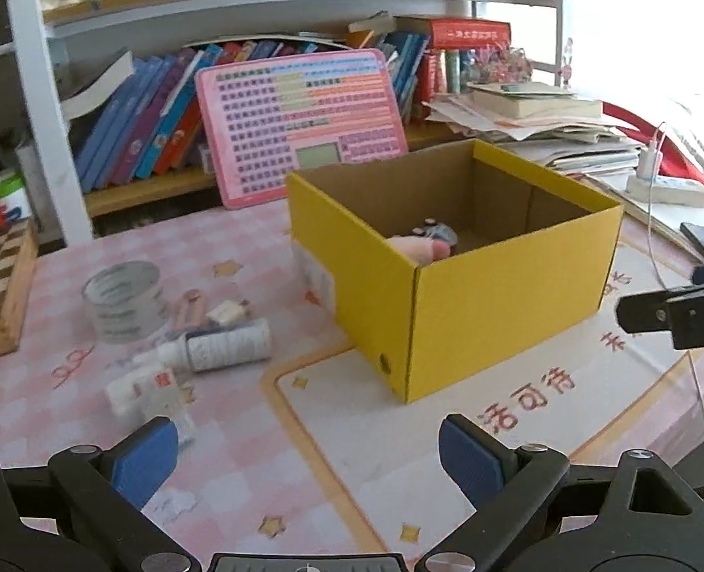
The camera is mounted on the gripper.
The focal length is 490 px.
* **measured distance the white bottle at (221, 348) to the small white packet at (142, 390) (inches):** 3.2
* **nearer item, pixel (202, 169) vs the small white packet at (142, 390):** small white packet at (142, 390)
* **the pink keyboard toy at (302, 123) z distance from camera (inches):** 27.5
* **range to pixel (85, 35) (inches):** 27.0
* **the white bottle at (221, 348) depth from viewpoint (inches):** 14.8
* **nearest pick (the yellow cardboard box at (478, 306), pixel (287, 74)):** yellow cardboard box at (478, 306)
* **sensor-to-pixel (661, 82) distance (inches):** 56.9
* **distance from camera to pixel (275, 147) (inches):** 27.0
